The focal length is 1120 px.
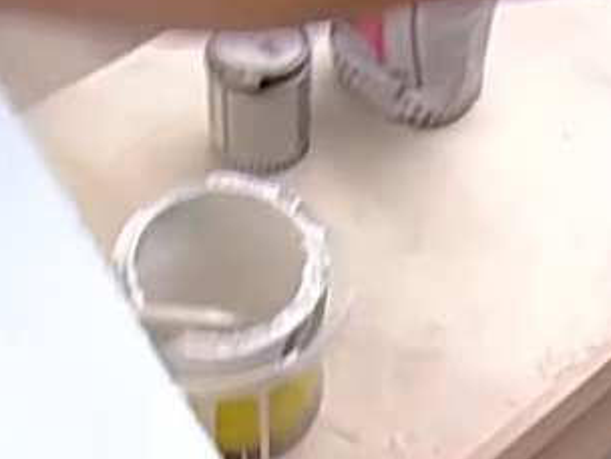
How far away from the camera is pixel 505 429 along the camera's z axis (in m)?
1.007

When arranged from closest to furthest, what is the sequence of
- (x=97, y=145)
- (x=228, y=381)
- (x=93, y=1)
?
(x=93, y=1), (x=228, y=381), (x=97, y=145)

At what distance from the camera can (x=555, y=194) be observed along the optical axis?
3.996 ft

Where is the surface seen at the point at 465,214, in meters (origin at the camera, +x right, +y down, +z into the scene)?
(0.168, -0.016, 1.186)

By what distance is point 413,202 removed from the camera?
3.846ft

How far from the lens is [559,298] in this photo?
43.88 inches

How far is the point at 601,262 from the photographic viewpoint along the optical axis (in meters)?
1.161

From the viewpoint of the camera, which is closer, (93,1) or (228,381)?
(93,1)

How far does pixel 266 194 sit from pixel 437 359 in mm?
264

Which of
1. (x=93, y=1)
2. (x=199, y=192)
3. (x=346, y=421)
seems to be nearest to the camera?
(x=93, y=1)

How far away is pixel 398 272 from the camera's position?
1105 mm

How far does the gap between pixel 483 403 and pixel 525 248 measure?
0.211 meters

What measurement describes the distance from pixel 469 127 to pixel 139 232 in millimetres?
454

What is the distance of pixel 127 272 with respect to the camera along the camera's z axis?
861 millimetres

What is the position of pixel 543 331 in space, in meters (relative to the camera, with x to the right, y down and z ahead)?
(0.226, 0.096, 1.081)

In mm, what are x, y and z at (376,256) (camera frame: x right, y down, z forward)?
(70, 26, 1109)

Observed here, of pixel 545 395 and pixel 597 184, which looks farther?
pixel 597 184

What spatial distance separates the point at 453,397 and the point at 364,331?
0.099 metres

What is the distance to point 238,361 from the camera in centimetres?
80.8

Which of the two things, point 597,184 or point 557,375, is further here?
point 597,184

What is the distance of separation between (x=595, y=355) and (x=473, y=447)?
0.508ft

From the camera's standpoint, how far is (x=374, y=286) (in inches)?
42.66

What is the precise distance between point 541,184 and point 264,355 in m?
0.513
